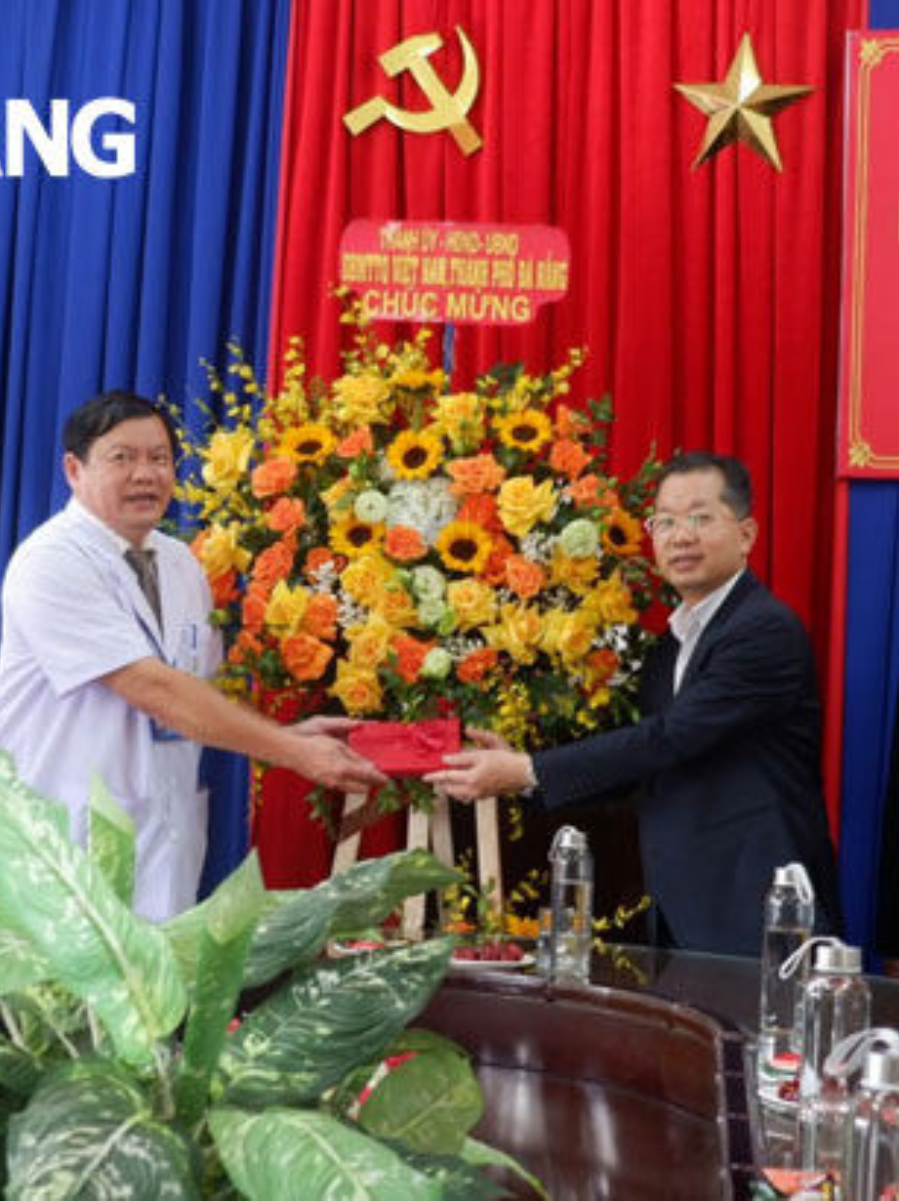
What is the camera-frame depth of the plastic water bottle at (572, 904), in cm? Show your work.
Edges: (572, 825), (568, 983)
Physical size across the line of sight: about 19.3 cm
Size in pixels = sqrt((572 - 568)^2 + (983 - 825)^2) = 158 px
Focal length: about 1810 px
Depth = focal length * physical size / size in pixels = 1810 * 19.3 / 158 = 221.1 cm
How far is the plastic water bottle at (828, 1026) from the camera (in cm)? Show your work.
Edges: (816, 942), (816, 1095)
Physical size across the line of sight: about 13.5 cm
Size in pixels = 1095 - 942 = 153 px
Depth = focal length * physical size / size in pixels = 1810 * 13.5 / 153 = 159.7 cm
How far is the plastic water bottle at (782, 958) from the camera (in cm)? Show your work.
Edges: (793, 862), (780, 1080)
Physical size across the line of sight: about 24.0 cm
Size in pixels = sqrt((793 - 780)^2 + (1080 - 862)^2) = 218 px
Depth = focal length * physical size / size in pixels = 1810 * 24.0 / 218 = 199.3 cm
